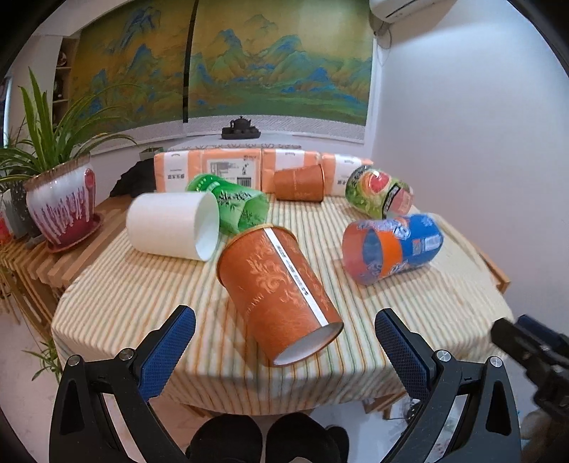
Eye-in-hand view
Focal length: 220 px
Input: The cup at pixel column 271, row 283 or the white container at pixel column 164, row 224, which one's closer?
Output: the cup
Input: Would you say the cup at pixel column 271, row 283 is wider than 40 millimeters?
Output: yes
